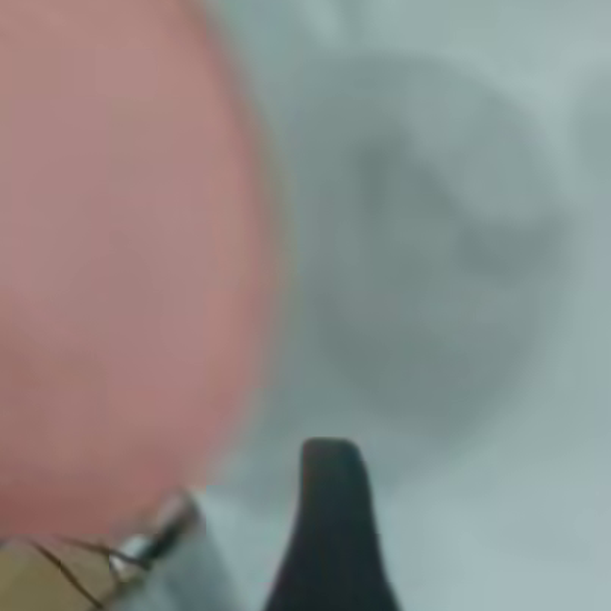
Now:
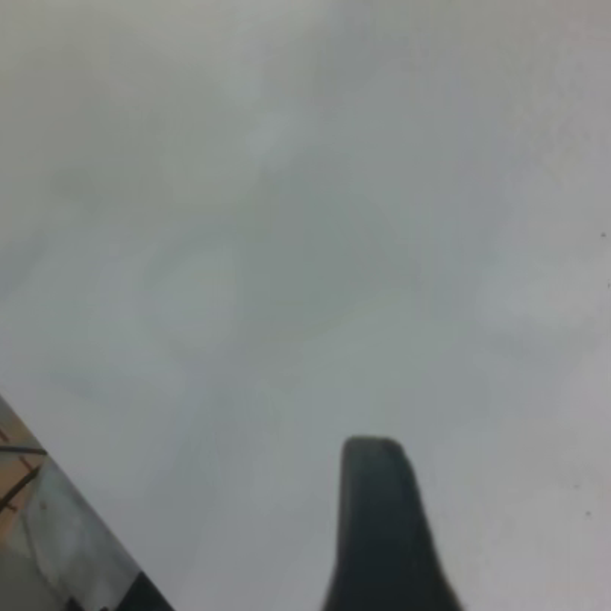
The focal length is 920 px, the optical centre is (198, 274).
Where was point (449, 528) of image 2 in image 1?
out of view
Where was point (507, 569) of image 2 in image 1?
out of view
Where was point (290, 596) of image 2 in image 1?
out of view
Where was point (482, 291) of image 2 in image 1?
out of view
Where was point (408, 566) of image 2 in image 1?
on the gripper
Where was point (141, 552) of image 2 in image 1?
out of view
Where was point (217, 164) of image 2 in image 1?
[574, 413]
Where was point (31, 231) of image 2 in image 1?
[316, 406]
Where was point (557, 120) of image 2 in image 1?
out of view
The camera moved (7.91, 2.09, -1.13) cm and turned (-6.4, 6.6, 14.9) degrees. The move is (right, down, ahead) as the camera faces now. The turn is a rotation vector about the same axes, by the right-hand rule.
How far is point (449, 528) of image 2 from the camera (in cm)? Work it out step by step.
In image 1: out of view, so can't triangulate
Estimated depth: about 27.1 cm
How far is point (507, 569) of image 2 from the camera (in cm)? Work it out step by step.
In image 1: out of view, so can't triangulate
Estimated depth: about 26.2 cm
